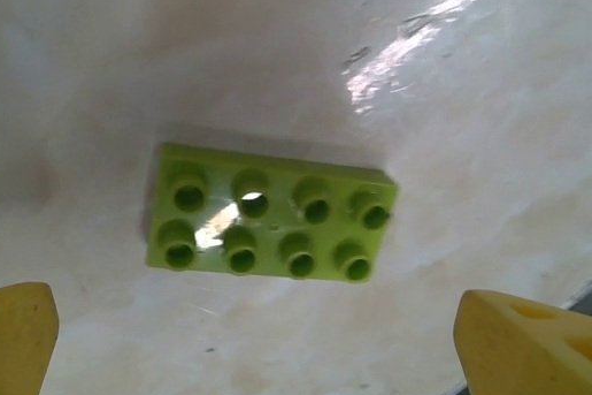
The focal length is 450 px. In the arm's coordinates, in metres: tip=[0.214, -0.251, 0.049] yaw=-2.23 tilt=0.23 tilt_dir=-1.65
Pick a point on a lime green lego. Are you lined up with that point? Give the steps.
Lime green lego: at (233, 212)
Going straight down, the gripper lands at: (239, 250)
Error right in the image ≈ -0.001 m
Error up in the image ≈ 0.009 m
Image right, in the arm's axes = (cos(yaw), sin(yaw)) = (cos(-2.23), sin(-2.23)) = (-0.612, -0.790)
Image up, in the arm's axes = (-sin(yaw), cos(yaw)) = (0.790, -0.612)
Move = error right · image right + error up · image up = -0.001 · (-0.612, -0.790) + 0.009 · (0.790, -0.612) = (0.008, -0.005) m
New position = tip + move = (0.214, -0.251) + (0.008, -0.005) = (0.222, -0.256) m
Length of the move = √(0.008² + (-0.005)²) = 0.009 m
Lined up (within 0.02 m)? 0.009 < 0.02, so yes
